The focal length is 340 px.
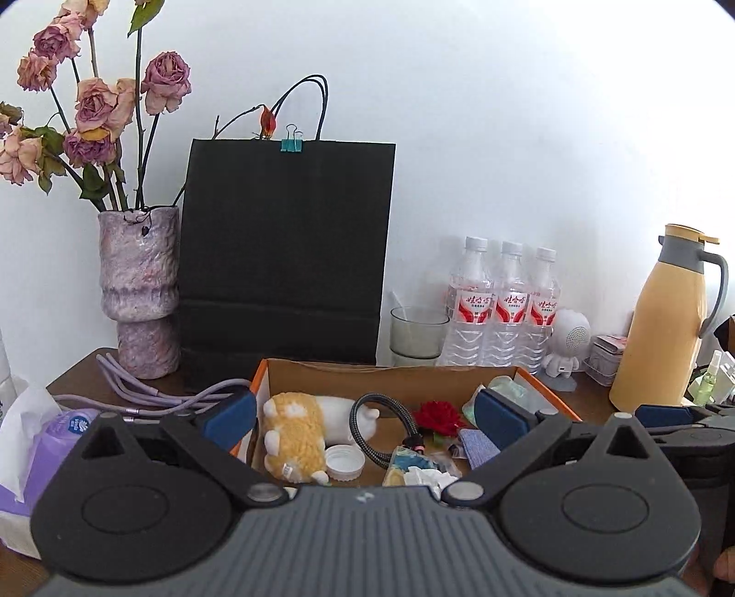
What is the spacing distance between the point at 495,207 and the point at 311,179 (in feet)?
0.960

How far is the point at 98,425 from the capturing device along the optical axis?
6.9 cm

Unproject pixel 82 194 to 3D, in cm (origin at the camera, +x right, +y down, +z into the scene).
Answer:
(-36.5, -14.6, 31.1)

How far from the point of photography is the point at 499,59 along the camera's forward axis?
1.391ft

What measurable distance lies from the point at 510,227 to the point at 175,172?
0.531 m

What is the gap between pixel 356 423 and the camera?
0.314 metres

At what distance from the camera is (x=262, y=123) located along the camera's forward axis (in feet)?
1.230

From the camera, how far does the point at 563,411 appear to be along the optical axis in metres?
0.319

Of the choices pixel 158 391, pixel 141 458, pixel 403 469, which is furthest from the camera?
pixel 158 391

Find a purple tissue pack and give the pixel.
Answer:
(55,441)

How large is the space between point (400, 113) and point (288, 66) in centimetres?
18.6

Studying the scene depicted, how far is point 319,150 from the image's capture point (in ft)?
1.187

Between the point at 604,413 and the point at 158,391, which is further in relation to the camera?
the point at 604,413

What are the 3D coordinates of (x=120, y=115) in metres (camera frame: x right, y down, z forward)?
(-0.263, -0.205, 0.253)

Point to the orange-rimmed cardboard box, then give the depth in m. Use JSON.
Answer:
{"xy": [377, 381], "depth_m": 0.398}

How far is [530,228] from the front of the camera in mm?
506

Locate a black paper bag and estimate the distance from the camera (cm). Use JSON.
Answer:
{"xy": [285, 257], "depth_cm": 38.5}

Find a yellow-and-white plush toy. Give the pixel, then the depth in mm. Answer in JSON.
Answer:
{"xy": [294, 432], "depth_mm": 285}

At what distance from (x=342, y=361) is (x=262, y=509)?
1.196 feet

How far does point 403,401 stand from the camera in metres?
0.404

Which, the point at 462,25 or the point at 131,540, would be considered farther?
the point at 462,25
